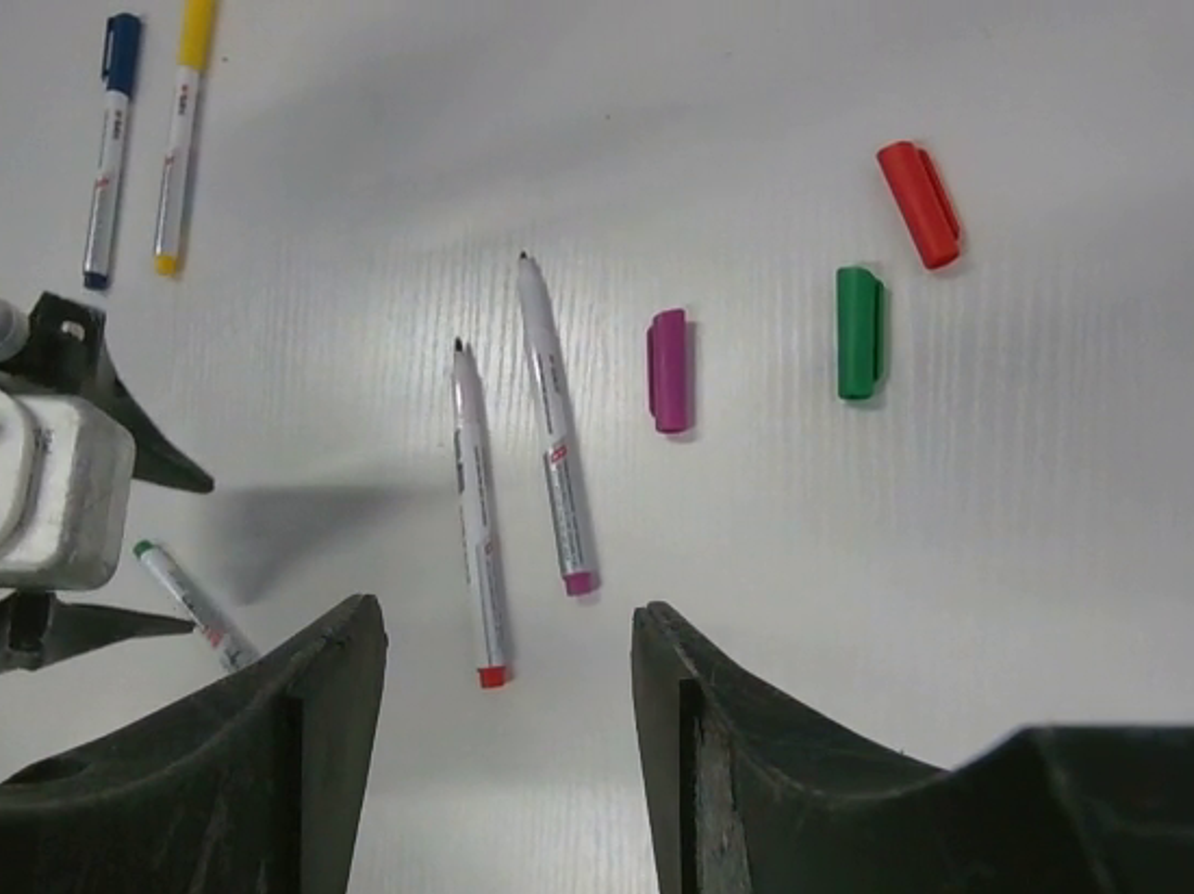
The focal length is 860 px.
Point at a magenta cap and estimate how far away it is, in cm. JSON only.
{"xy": [669, 367], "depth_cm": 29.3}
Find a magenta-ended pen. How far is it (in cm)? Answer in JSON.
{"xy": [539, 326], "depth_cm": 32.1}
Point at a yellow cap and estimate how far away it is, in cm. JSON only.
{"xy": [198, 64], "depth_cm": 40.4}
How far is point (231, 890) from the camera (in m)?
0.076
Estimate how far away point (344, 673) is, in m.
0.119
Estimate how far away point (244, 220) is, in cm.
38.7
